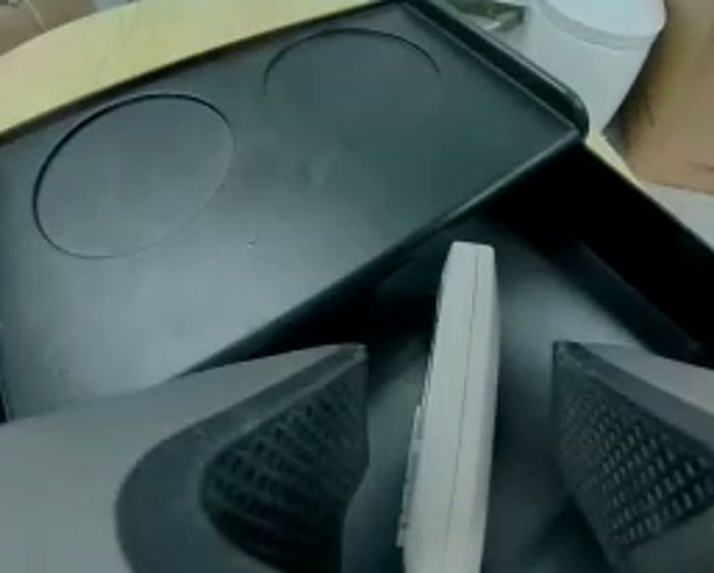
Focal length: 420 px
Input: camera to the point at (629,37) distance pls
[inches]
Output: About 32.3 in.
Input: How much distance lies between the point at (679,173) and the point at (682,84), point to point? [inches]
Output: About 14.7 in.
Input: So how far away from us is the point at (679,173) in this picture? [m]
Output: About 1.134 m.
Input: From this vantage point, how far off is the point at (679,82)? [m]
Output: About 0.885 m.
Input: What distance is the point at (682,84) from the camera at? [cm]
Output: About 87.3 cm.
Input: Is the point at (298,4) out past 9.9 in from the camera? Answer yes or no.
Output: Yes.
